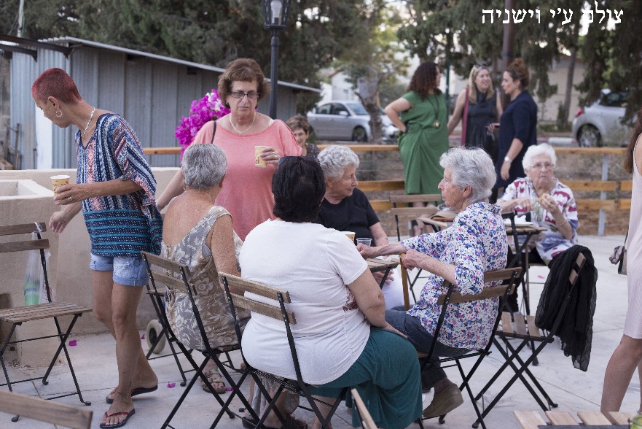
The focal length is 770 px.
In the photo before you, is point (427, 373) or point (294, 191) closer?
point (294, 191)

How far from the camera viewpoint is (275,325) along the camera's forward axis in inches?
123

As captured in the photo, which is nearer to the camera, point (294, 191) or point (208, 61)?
point (294, 191)

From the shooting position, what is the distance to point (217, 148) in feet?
12.1

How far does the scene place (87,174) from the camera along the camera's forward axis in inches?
152

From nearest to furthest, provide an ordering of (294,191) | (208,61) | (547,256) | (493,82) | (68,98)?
(294,191) → (68,98) → (547,256) → (493,82) → (208,61)

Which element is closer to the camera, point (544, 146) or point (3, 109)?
point (544, 146)

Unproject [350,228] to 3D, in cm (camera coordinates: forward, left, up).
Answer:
(455, -17, -8)

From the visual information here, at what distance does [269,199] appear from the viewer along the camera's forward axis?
4360 mm

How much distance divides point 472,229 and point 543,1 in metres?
9.55

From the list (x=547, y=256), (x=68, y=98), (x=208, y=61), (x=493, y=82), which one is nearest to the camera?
(x=68, y=98)

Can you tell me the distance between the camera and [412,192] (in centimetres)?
745

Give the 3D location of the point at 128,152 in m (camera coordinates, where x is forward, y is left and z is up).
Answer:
(3.79, 0.94, 0.30)

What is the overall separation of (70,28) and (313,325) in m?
19.2

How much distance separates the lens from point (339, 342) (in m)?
3.08

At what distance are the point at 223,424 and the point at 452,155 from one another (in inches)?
70.2

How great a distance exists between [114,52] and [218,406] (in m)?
11.1

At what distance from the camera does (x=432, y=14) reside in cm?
1460

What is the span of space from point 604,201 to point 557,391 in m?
6.07

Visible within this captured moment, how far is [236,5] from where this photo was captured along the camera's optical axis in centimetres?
1671

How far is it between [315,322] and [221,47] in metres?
14.9

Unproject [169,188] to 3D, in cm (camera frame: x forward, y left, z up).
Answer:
(432, 85, 14)

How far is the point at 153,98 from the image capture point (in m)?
14.8
